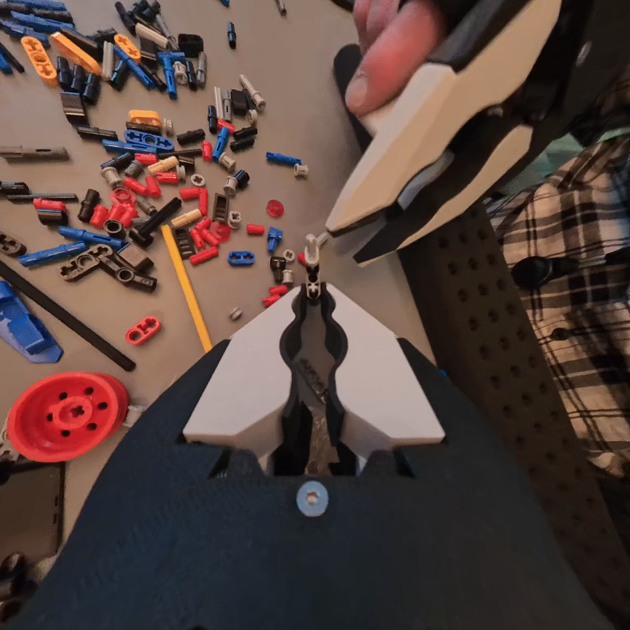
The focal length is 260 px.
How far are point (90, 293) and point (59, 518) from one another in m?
0.09

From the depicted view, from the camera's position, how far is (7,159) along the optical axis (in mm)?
121

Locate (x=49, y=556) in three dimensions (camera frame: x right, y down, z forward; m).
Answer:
(-0.097, 0.089, 0.097)

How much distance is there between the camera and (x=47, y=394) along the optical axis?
99 mm

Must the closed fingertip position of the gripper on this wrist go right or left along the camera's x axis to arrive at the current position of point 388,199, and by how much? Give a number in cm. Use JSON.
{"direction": "right", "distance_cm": 3.0}

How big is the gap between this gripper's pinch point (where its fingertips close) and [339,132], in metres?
0.14

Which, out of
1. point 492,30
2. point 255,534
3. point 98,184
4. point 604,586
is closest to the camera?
point 255,534

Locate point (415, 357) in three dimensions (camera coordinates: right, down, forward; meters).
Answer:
(0.033, 0.014, 0.086)

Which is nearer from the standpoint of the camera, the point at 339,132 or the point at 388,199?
the point at 388,199

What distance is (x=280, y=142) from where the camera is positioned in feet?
0.60

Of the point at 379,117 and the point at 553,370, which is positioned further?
the point at 553,370

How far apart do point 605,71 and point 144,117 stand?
0.22m

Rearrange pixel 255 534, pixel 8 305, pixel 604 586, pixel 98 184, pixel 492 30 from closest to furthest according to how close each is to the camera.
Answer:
pixel 255 534 → pixel 492 30 → pixel 8 305 → pixel 98 184 → pixel 604 586

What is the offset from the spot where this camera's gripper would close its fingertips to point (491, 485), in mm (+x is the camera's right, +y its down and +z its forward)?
(36, 51, -97)

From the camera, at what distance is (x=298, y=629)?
0.04 meters

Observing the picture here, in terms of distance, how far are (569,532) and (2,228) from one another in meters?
0.37

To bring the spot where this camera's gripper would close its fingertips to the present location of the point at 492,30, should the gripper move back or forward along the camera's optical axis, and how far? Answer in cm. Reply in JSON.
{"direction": "back", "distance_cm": 7.1}

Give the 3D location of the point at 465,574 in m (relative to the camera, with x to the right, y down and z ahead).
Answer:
(0.023, 0.040, 0.041)

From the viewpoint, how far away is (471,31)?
0.08 m

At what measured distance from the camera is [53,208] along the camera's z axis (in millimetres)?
120

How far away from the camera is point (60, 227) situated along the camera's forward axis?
0.12 meters

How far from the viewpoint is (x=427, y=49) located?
3.83 inches

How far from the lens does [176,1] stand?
173mm

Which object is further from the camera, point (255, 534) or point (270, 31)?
point (270, 31)

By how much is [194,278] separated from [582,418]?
32.6 centimetres

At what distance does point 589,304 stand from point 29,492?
353 mm

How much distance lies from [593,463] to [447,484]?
1.047 feet
